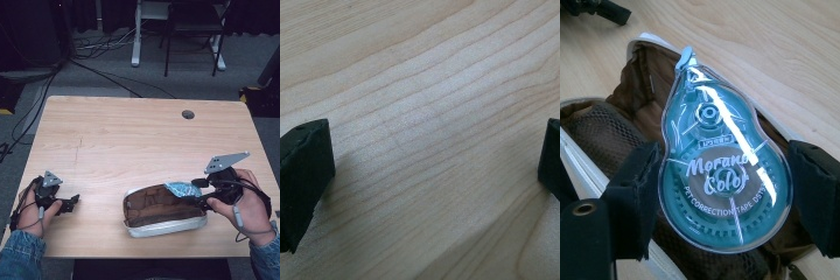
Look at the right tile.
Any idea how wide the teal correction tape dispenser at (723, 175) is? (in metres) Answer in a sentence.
Side to side, the width of the teal correction tape dispenser at (723, 175) is about 0.040 meters.
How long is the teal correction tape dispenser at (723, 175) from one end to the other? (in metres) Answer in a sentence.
From one end to the other, the teal correction tape dispenser at (723, 175) is roughly 0.060 meters.
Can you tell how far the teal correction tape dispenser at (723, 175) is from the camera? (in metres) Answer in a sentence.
Relative to the camera, the teal correction tape dispenser at (723, 175) sits at a depth of 0.080 meters.
